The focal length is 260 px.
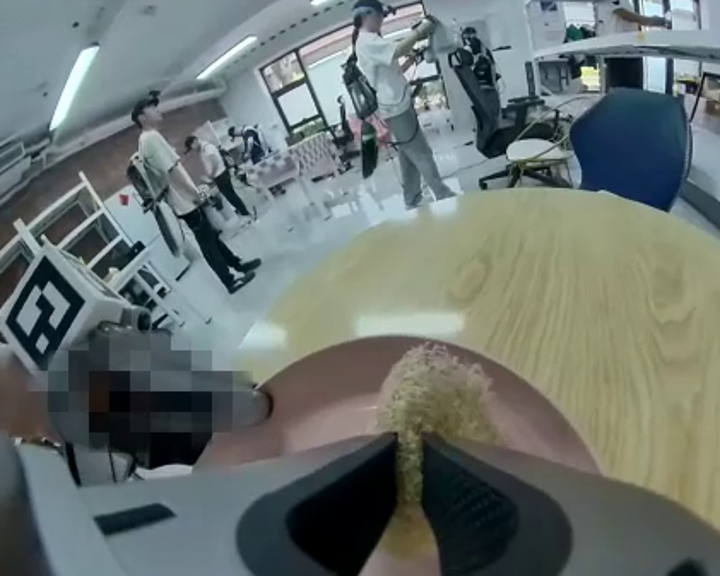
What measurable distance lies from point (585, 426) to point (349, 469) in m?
0.137

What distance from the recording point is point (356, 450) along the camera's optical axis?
88mm

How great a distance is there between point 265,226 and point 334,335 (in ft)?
12.296

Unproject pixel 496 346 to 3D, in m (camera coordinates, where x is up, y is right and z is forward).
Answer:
(-0.042, 0.098, 0.165)

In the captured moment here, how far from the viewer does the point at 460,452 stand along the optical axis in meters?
0.076

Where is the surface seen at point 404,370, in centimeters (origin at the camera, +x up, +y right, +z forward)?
(-3.9, 2.0, 11.6)

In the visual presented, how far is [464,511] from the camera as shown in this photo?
0.060m

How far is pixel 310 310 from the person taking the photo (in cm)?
29.1

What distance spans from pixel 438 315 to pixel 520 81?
531.5 cm

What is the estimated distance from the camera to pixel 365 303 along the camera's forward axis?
0.853 feet

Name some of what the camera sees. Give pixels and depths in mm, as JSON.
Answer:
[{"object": "sponge", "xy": [436, 383], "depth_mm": 109}]

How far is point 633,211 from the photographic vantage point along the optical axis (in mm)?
196

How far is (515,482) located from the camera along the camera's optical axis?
52 mm

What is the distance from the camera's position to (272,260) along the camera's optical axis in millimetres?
2647

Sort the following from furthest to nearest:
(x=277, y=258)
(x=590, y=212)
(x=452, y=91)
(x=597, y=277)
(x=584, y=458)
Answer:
(x=452, y=91)
(x=277, y=258)
(x=590, y=212)
(x=597, y=277)
(x=584, y=458)

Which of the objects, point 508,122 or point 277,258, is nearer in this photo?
point 508,122

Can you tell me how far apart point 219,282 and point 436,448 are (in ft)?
10.562

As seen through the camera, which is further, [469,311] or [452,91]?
[452,91]
